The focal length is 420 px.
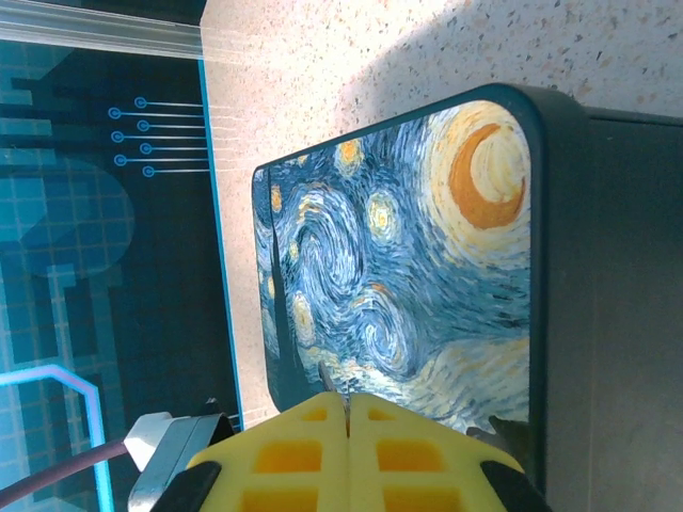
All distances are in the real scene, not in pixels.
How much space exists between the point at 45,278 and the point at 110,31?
0.38m

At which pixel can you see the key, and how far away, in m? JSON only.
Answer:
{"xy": [326, 372], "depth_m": 0.159}

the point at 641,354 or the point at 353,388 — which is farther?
the point at 353,388

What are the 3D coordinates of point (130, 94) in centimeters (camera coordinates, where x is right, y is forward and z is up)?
(-33.7, 65.7, 26.3)

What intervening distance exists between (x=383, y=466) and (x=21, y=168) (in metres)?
0.72

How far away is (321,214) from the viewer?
0.14 metres

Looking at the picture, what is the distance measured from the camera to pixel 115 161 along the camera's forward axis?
2.125 ft

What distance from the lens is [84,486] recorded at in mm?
624

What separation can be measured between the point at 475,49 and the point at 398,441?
164mm

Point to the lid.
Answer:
(406, 267)

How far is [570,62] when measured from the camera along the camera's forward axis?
0.14 meters

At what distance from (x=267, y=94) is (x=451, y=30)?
10.04 inches

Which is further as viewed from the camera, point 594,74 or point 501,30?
point 501,30

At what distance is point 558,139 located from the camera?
0.260 ft

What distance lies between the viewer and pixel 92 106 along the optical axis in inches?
24.93

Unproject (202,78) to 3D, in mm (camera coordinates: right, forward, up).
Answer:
(-238, 701, 307)

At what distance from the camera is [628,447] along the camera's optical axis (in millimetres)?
94

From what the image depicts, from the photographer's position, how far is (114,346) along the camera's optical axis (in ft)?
2.12

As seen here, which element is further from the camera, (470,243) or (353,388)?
(353,388)
